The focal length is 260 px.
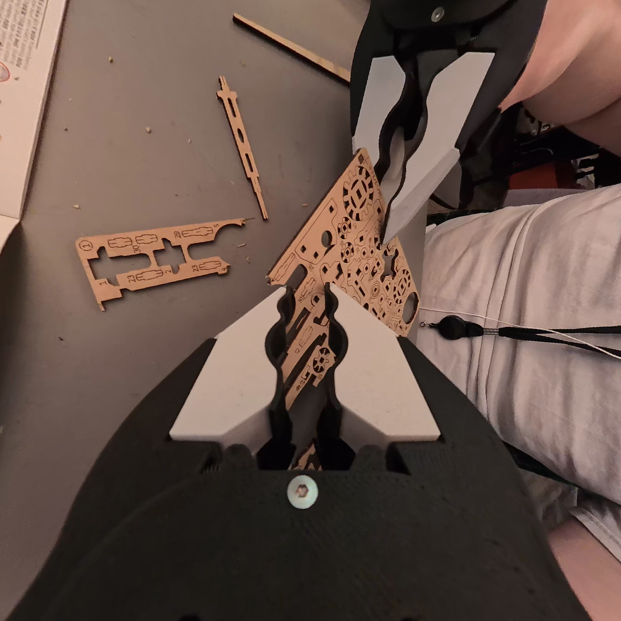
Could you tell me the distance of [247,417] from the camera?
0.068 meters

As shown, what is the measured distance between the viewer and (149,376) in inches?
5.51

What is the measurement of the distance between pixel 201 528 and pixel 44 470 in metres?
0.130

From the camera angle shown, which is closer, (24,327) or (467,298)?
(24,327)

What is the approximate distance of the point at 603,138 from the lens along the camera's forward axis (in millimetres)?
313

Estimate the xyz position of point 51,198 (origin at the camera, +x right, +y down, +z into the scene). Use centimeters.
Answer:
(-11.6, -5.0, 11.7)

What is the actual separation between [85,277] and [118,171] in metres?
0.055

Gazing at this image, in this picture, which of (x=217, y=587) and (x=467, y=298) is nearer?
(x=217, y=587)

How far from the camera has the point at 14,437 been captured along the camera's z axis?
0.371 ft

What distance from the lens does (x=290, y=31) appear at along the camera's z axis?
0.582 feet

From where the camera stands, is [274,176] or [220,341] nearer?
[220,341]

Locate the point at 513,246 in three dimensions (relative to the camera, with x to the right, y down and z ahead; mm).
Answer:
(253, -79, 325)

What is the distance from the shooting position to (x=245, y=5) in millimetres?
160

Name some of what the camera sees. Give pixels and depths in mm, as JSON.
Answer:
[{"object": "slotted wooden strip", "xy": [242, 144], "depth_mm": 160}, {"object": "grey table", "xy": [134, 369], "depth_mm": 136}, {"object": "white box", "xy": [20, 101], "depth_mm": 108}, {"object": "laser-cut wooden sheet", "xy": [353, 262], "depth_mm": 166}, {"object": "black lanyard", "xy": [453, 327], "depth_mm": 329}, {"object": "thin stick", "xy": [289, 47], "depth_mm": 173}]

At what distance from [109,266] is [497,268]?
39.3 centimetres

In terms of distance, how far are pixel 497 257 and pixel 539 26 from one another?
0.262 metres

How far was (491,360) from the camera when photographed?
321 millimetres

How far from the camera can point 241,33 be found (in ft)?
0.524
